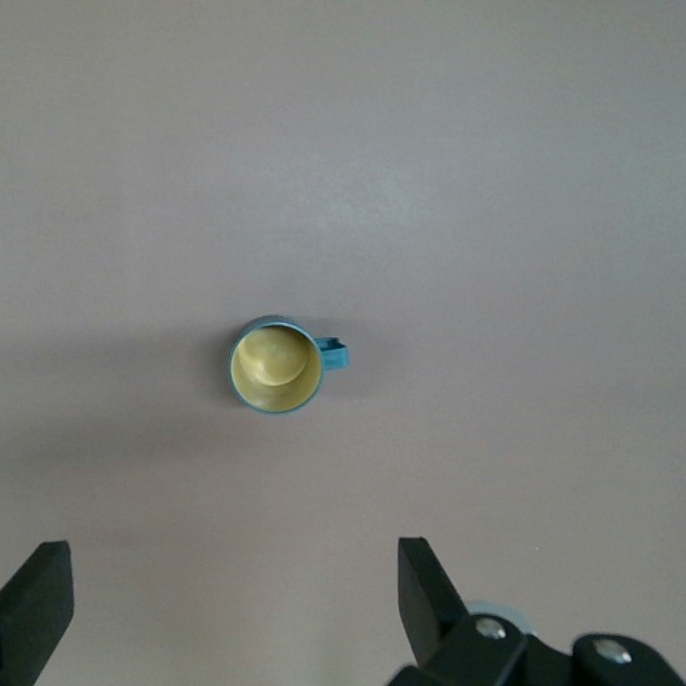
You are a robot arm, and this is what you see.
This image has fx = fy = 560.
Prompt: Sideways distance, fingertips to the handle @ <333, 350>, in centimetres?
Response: 6.9 to the right

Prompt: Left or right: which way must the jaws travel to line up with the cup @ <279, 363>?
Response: right

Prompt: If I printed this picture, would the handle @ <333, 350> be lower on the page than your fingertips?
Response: nope

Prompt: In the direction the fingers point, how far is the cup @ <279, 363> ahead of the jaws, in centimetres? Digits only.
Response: 38.9

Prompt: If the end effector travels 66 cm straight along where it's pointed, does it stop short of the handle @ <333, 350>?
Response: nope

